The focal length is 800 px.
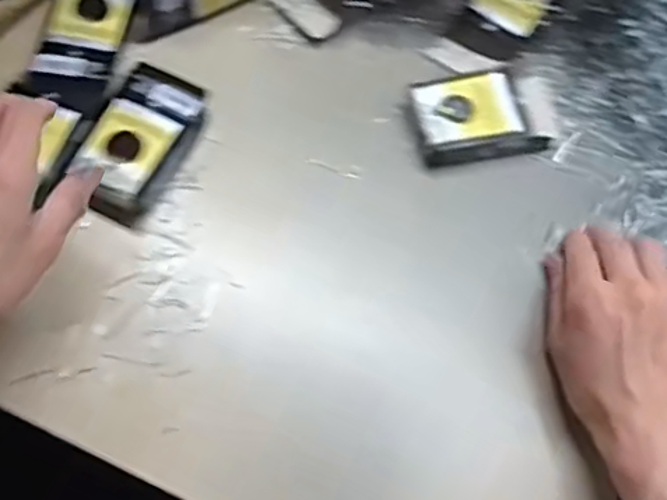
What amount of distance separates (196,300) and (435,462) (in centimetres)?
16.9

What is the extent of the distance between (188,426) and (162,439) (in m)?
0.016

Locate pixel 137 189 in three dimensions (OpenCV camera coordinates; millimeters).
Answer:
(-119, -37, 479)

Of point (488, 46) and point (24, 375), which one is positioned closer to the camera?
point (24, 375)

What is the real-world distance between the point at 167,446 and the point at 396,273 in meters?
0.179

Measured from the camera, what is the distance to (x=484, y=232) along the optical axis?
530 mm

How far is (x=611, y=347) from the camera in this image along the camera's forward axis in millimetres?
438

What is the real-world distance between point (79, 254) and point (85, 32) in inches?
6.45

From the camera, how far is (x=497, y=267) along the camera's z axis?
1.701ft

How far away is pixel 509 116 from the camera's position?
54.1 centimetres

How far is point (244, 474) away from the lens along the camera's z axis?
449mm

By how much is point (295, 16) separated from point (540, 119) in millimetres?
186

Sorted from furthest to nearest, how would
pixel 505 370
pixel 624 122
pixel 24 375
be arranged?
pixel 624 122 > pixel 505 370 > pixel 24 375

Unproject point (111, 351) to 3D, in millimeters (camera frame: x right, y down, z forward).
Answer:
(-130, 60, 457)

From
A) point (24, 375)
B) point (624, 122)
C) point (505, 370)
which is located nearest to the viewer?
point (24, 375)

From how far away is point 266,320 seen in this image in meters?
0.484

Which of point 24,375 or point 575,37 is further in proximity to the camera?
point 575,37

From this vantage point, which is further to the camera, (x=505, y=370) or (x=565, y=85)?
(x=565, y=85)

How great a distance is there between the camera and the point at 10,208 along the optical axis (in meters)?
0.379

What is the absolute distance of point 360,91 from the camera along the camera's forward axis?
21.91 inches

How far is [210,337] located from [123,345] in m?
0.051

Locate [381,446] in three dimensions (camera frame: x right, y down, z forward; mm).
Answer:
(27, 114, 460)

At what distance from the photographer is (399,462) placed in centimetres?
45.6
